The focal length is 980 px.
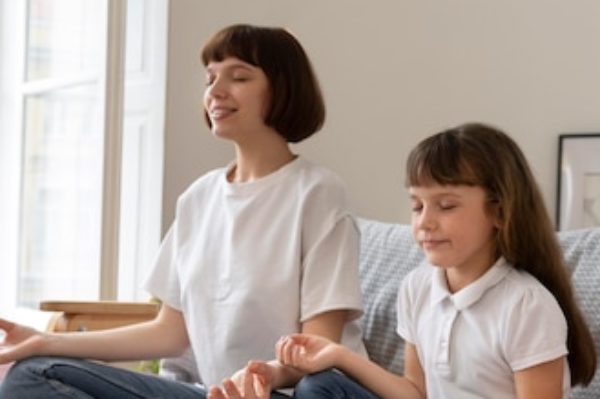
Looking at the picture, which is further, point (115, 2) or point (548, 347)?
point (115, 2)

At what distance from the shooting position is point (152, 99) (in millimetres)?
3372

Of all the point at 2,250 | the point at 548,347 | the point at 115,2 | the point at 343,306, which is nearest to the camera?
the point at 548,347

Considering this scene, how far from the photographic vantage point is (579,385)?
145cm

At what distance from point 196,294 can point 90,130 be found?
1.35m

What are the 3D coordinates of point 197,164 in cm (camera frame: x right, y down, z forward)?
(-35, -12, 338)

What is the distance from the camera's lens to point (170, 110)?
3328 millimetres

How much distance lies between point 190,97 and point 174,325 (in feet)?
5.36

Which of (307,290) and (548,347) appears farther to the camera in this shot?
(307,290)

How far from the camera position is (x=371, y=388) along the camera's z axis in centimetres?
147

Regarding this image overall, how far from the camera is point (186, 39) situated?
11.1ft

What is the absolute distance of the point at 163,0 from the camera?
134 inches

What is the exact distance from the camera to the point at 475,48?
3664mm

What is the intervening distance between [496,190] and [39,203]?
87.1 inches

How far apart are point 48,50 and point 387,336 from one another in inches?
75.6

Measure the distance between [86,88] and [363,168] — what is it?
1.15 metres

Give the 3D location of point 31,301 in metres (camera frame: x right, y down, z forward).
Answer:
(-0.88, 0.34, 3.29)

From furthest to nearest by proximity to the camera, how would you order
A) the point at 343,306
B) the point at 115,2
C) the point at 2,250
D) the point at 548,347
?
the point at 2,250, the point at 115,2, the point at 343,306, the point at 548,347

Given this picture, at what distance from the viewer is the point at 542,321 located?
1328mm

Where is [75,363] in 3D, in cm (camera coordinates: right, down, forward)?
(-37, 27, 162)

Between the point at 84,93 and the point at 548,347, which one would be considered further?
the point at 84,93

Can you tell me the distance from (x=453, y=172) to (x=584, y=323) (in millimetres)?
292

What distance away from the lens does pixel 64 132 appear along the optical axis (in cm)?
315
